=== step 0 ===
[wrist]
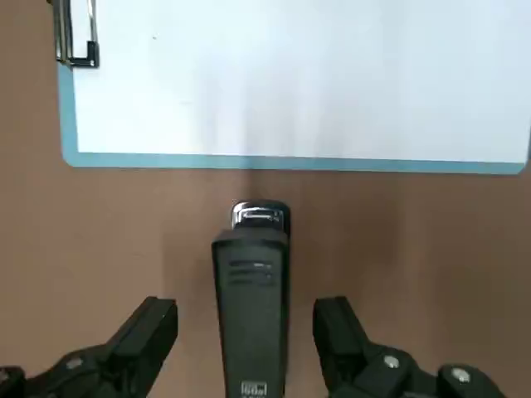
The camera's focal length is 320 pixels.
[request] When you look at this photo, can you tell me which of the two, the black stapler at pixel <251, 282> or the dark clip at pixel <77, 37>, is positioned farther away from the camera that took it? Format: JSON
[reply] {"estimate": "dark clip"}
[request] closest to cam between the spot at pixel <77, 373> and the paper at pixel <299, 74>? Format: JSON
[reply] {"estimate": "spot at pixel <77, 373>"}
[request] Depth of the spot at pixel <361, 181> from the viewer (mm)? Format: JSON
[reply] {"estimate_mm": 215}
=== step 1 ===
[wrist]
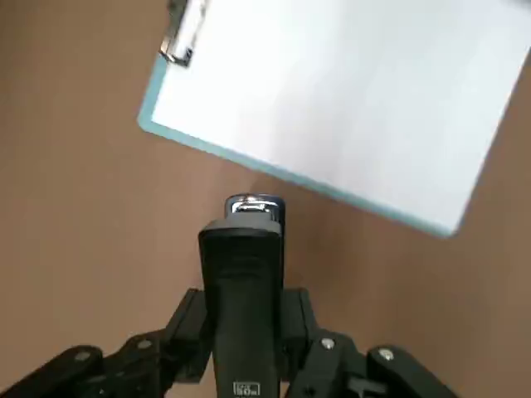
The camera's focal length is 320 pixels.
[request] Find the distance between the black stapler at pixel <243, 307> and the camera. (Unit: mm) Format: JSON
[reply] {"estimate_mm": 122}
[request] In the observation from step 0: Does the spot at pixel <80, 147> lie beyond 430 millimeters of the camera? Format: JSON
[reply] {"estimate": false}
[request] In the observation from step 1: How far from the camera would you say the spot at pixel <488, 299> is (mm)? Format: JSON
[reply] {"estimate_mm": 307}
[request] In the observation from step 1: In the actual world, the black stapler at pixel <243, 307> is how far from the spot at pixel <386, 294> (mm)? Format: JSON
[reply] {"estimate_mm": 226}
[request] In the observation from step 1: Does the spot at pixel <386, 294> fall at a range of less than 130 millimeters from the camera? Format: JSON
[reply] {"estimate": false}
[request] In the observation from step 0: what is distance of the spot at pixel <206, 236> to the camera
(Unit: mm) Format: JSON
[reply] {"estimate_mm": 221}
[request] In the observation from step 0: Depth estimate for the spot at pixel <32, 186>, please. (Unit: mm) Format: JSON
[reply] {"estimate_mm": 220}
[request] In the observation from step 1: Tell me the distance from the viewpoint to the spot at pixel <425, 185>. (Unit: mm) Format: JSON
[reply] {"estimate_mm": 295}
